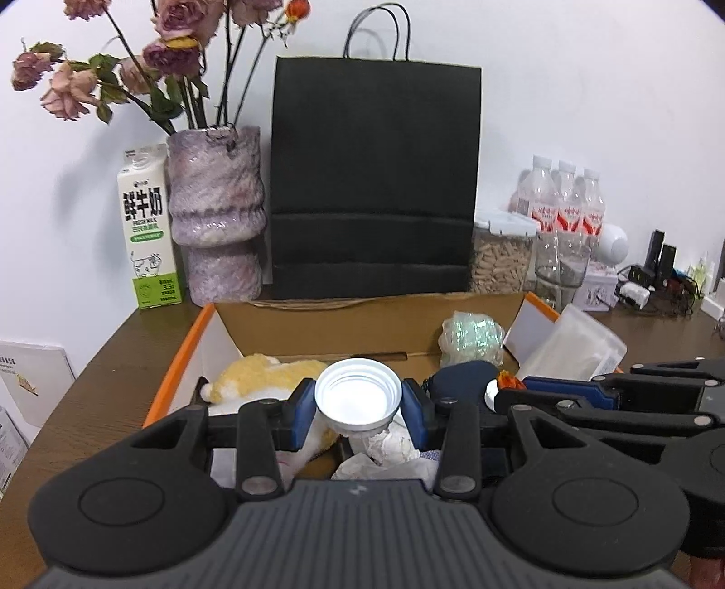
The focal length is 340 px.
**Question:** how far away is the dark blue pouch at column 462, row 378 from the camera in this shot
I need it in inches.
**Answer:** Roughly 10.1 inches from the viewpoint.

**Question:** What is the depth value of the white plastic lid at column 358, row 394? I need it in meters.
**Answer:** It's 0.145 meters away.

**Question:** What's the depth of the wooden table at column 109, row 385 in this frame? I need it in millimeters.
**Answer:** Approximately 278 millimeters.

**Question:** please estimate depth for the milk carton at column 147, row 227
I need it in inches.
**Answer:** 15.4 inches, roughly.

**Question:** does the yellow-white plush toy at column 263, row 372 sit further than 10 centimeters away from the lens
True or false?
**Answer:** True.

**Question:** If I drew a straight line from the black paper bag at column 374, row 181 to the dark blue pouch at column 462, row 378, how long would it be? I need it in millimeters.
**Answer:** 251 millimeters

